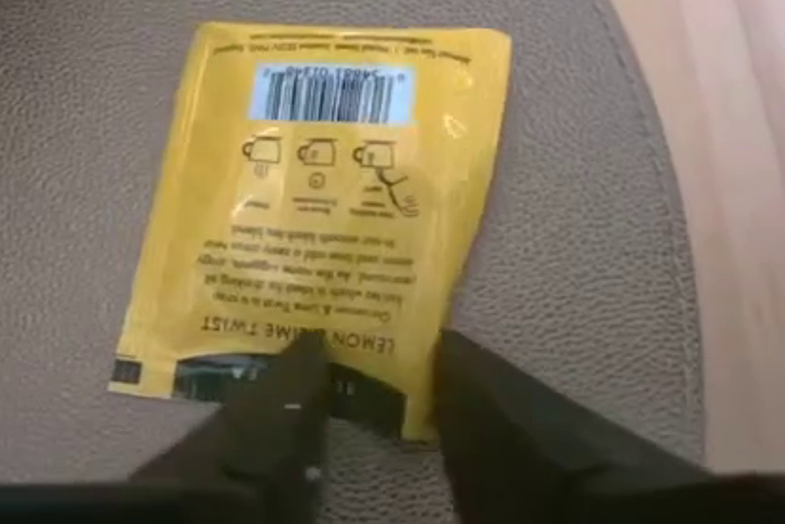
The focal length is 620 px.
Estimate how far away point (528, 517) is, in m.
0.07
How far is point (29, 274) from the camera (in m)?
0.11
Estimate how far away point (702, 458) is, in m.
0.10
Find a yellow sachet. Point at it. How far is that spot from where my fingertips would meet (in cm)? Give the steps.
Where the fingertips would meet: pixel (386, 356), depth ~ 10.9 cm
Yellow sachet: pixel (321, 194), depth ~ 11.2 cm
Ahead = object depth - fingertip depth = 11.2 - 10.9 = 0.3 cm
Right of the fingertips ~ -1.1 cm
Down from the fingertips ~ -2.9 cm
Distance = sqrt(ahead**2 + right**2 + down**2) = sqrt(0.3**2 + (-1.1)**2 + (-2.9)**2) = 3.1 cm
